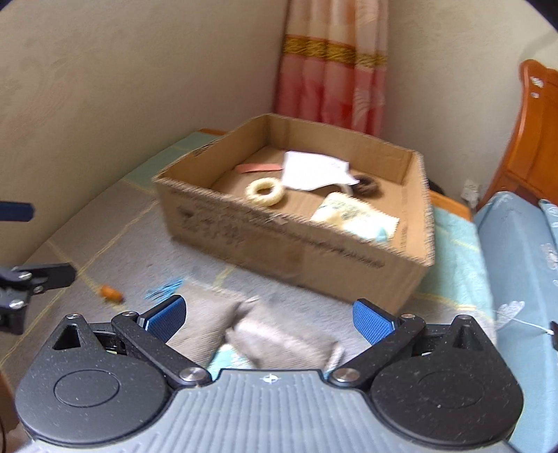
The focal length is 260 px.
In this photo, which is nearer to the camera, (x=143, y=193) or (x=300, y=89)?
(x=143, y=193)

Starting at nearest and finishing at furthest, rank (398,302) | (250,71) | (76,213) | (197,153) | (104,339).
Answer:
1. (104,339)
2. (398,302)
3. (197,153)
4. (76,213)
5. (250,71)

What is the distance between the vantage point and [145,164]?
0.396m

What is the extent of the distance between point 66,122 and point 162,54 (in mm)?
203

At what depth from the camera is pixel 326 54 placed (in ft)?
2.002

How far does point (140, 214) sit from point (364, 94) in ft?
2.389

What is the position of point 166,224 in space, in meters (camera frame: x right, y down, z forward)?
(-0.111, -0.016, 0.261)

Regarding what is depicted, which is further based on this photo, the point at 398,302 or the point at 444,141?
the point at 444,141

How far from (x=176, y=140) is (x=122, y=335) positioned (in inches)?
18.82

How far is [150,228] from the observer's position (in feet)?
0.943

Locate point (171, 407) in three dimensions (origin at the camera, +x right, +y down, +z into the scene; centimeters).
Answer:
(-2.1, 3.5, 4.3)

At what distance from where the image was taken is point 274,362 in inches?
6.65

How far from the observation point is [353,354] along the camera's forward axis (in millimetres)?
193

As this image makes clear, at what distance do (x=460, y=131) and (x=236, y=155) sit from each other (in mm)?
1063

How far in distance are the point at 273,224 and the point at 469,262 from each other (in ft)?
0.897

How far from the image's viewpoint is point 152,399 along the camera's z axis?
0.145 feet

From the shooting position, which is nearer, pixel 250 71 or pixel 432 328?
pixel 432 328

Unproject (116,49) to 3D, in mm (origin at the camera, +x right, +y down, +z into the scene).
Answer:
(-227, -280, 253)

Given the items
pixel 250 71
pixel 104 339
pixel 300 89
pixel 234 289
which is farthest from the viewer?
pixel 300 89

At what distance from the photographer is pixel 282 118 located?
0.380m

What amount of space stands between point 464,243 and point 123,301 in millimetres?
431

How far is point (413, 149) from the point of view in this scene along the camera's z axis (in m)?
1.002

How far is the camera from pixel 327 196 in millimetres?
314
